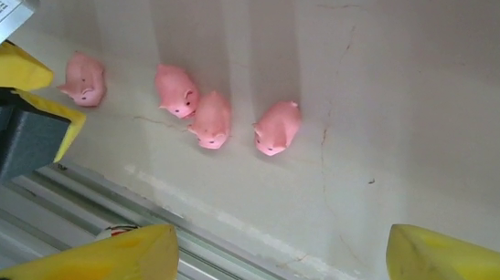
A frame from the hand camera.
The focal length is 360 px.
- What's the grasp width for the pig located at <276, 128>? Tell me briefly.
- About 0.030 metres.
- Please estimate the real-world length of the pig located at <276, 128>, taking its longest visible dimension. Tell me briefly.
- Estimated 0.046 metres.
